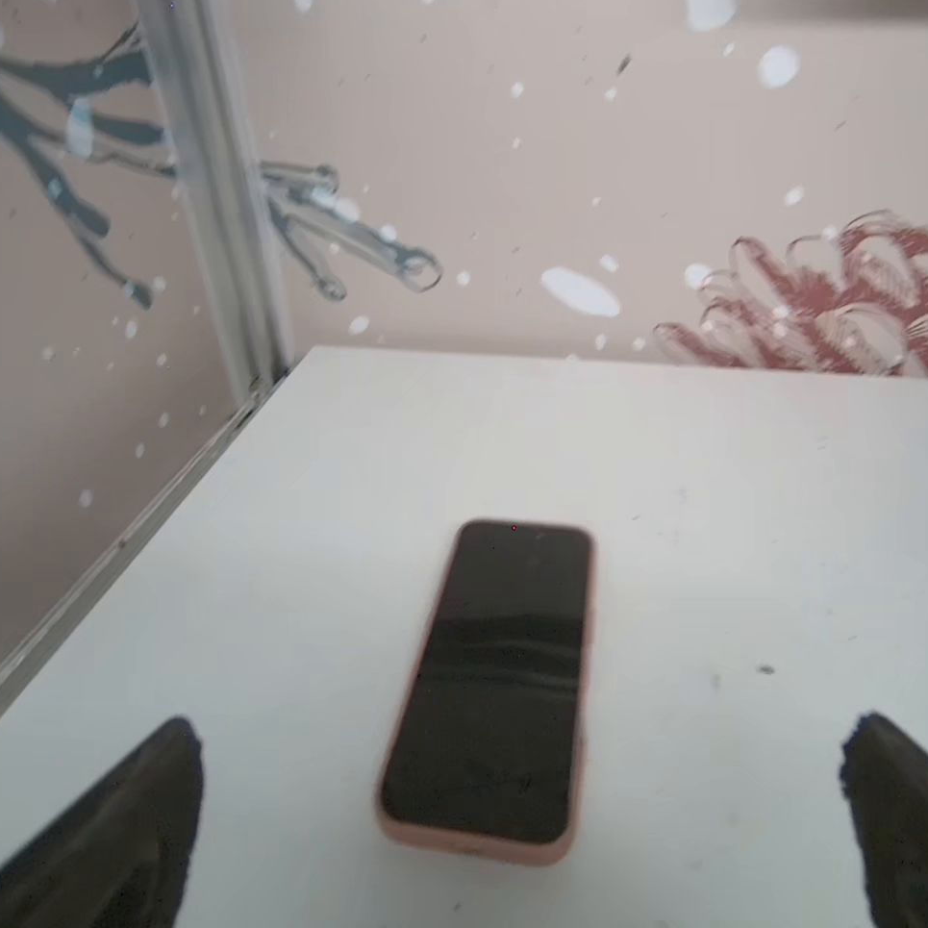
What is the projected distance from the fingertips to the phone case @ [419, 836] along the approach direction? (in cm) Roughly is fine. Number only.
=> 7
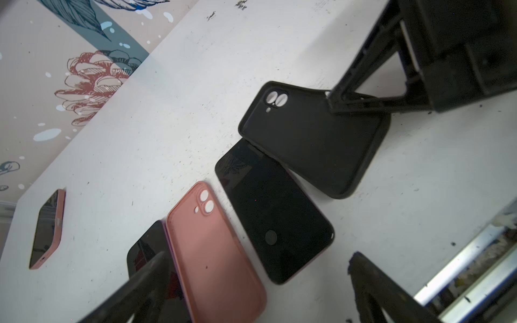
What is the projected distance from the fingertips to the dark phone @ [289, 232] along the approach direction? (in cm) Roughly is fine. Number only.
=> 6
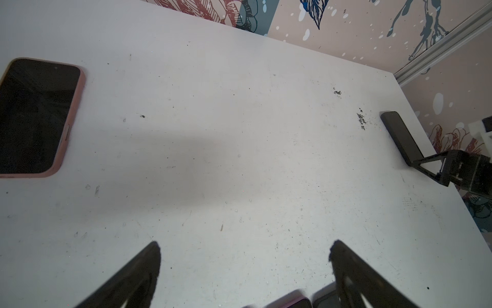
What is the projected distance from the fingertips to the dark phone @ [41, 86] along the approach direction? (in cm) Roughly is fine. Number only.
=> 17
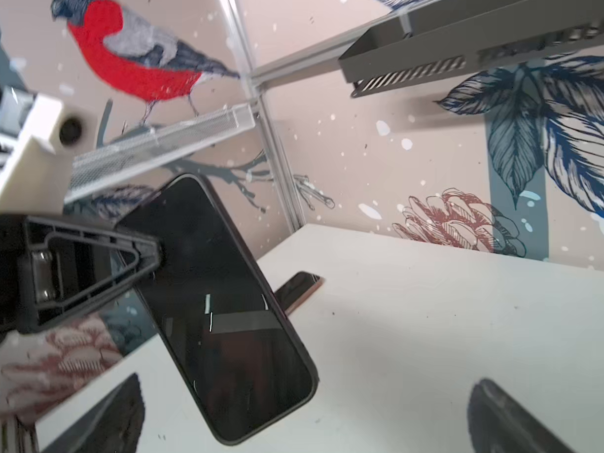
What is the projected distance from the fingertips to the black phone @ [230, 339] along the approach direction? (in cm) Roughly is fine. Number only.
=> 8
